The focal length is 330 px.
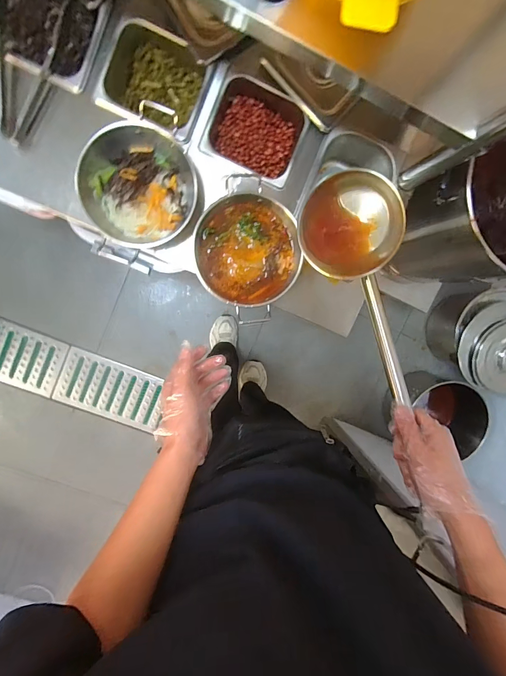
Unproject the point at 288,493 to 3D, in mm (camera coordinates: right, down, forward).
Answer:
(45, 200, 428)

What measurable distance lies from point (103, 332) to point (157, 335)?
21.4cm

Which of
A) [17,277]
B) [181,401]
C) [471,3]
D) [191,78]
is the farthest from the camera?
[17,277]

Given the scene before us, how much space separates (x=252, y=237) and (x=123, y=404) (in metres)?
1.097

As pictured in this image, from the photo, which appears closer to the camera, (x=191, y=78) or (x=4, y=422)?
(x=191, y=78)

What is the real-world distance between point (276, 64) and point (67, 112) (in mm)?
368

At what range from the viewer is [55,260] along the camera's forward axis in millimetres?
1304

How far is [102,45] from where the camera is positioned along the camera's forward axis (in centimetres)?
56.5

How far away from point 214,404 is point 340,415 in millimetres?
1000

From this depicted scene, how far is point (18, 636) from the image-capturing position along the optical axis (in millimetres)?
266

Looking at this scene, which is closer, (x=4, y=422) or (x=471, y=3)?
(x=471, y=3)

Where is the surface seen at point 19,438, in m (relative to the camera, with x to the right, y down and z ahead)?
(-0.987, 0.424, 1.409)

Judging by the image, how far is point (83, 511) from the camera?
4.626 feet

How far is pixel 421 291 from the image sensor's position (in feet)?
3.513

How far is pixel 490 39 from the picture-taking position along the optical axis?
534mm

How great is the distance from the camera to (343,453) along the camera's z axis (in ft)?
1.760

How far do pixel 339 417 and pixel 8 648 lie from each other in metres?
1.287

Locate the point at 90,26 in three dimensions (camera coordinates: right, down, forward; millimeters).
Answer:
(-280, -536, 573)

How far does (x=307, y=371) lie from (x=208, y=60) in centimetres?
111.0

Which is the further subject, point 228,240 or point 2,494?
point 2,494

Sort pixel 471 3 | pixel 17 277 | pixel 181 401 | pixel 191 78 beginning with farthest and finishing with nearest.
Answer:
pixel 17 277 → pixel 191 78 → pixel 471 3 → pixel 181 401

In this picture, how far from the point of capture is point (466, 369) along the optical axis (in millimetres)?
1269

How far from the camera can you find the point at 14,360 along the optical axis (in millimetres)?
1360
